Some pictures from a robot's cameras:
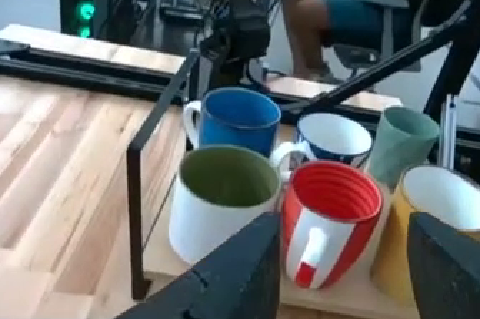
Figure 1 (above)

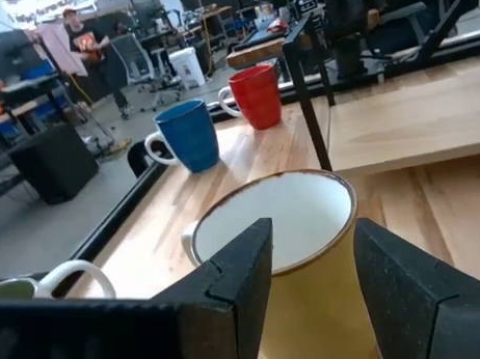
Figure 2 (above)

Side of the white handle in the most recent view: left.
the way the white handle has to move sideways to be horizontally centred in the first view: left.
